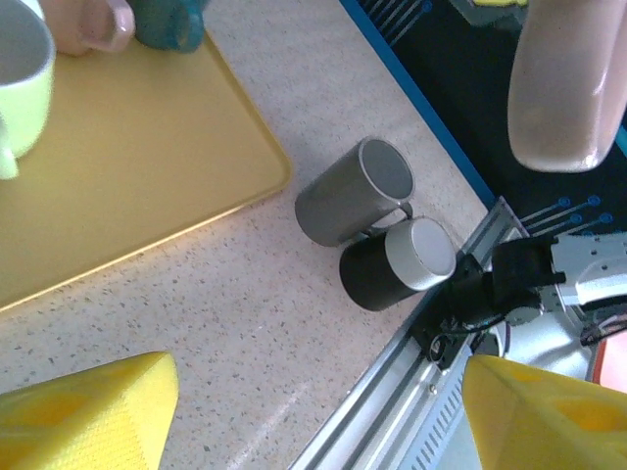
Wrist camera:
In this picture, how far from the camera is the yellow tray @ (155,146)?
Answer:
approximately 36.9 centimetres
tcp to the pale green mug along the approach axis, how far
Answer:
approximately 19.6 centimetres
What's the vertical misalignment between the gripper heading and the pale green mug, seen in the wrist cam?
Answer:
7.2 centimetres up
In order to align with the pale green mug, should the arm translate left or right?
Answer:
left
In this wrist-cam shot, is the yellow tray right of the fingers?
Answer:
no
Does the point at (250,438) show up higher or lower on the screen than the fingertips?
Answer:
lower
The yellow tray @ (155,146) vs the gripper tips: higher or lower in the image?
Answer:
higher
